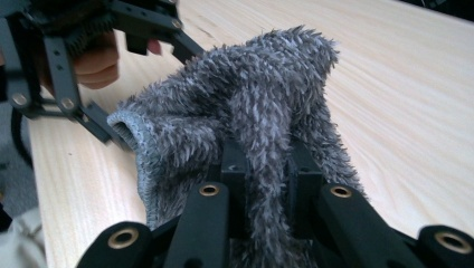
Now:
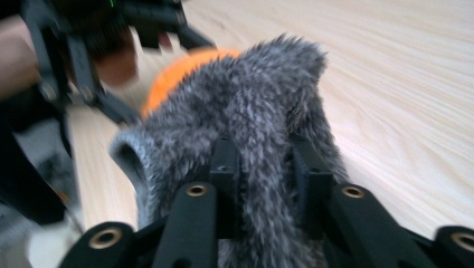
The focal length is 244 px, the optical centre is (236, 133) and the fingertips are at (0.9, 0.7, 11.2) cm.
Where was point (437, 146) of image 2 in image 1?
[412, 184]
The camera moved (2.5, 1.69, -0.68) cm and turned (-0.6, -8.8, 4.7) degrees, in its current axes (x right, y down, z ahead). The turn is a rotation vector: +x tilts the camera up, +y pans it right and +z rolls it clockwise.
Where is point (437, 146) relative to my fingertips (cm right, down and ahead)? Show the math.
Match in image 1: (412, 184)
Lens distortion: small
Corrected for the turn = (412, 184) rotated by (0.6, 8.8, -4.7) degrees = (480, 170)
Shift in x = 480 − 437 = 43 px
Pixels from centre = 480 − 236 = 244 px
Depth = (focal length × move right − pixels from centre × move ahead) / shift = (244 × 2.5 − 244 × (-0.68)) / 43 = (610 − (-165.92)) / 43 = 775.92 / 43 = 18.0 cm
Right of the camera ≈ 15.0 cm
Down from the camera ≈ 1.0 cm
From the fingertips = (right, down, depth) − fingertips = (15.0, 1.0, 18.0) − (0.9, 0.7, 11.2) = (14.1, 0.3, 6.8) cm
Between the fingers? no
